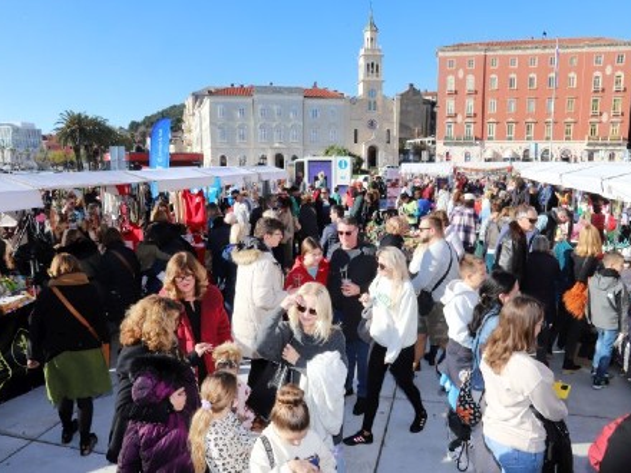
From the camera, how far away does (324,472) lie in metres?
2.41

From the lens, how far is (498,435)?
2.54 meters

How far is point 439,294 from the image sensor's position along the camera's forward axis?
4548mm

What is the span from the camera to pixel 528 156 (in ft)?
172

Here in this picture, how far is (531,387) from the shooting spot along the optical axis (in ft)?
7.75

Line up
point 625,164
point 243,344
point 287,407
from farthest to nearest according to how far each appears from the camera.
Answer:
1. point 625,164
2. point 243,344
3. point 287,407

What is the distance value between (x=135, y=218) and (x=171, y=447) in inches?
597

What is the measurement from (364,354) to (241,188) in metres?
13.6

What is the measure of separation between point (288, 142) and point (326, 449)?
57.3 meters

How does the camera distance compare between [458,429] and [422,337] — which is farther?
[422,337]

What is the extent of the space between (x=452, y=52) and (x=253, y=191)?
1833 inches

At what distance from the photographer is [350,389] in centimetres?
475

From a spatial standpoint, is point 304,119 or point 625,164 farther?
point 304,119

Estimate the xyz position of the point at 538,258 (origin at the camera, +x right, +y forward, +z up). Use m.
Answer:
(2.37, 4.84, -0.23)

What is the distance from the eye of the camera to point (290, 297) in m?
3.08

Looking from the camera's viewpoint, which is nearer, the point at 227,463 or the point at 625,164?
the point at 227,463

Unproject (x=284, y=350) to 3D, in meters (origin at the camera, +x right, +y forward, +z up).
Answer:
(-0.19, 3.05, -0.74)

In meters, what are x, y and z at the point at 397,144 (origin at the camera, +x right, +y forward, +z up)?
(10.85, 60.73, 12.11)

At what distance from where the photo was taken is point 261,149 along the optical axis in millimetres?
58179

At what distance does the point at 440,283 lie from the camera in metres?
4.49

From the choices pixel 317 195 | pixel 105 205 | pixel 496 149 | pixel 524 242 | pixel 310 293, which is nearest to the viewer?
pixel 310 293

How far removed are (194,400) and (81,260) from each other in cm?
325

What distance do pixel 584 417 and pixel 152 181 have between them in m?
9.66
